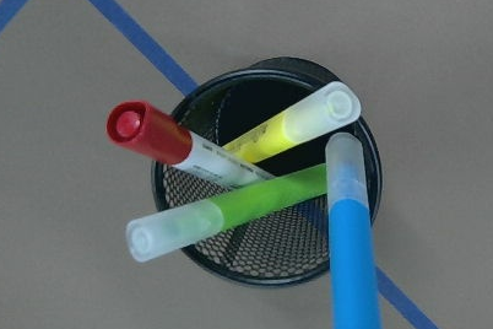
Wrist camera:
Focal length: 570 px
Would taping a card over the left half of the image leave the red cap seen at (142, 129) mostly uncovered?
no
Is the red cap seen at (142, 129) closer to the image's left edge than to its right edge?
yes
